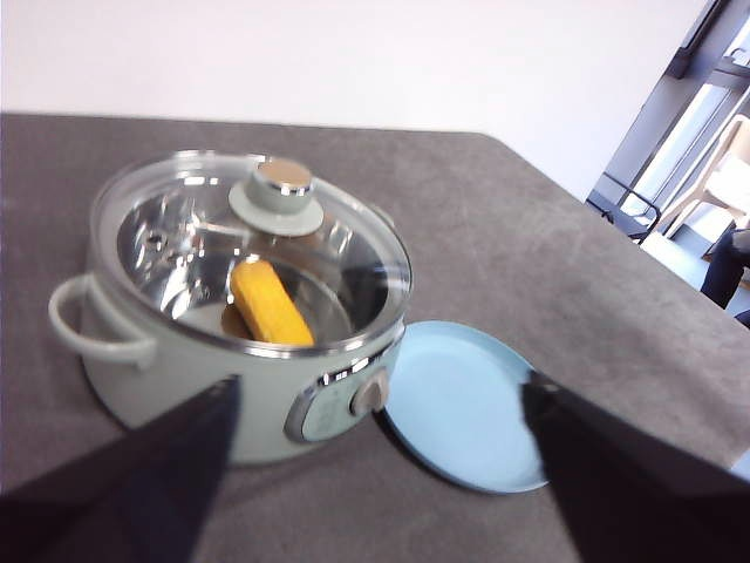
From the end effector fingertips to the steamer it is 0.373 meters.
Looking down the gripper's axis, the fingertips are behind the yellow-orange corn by 0.300 meters.
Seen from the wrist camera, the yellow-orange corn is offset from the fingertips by 0.093 meters left.
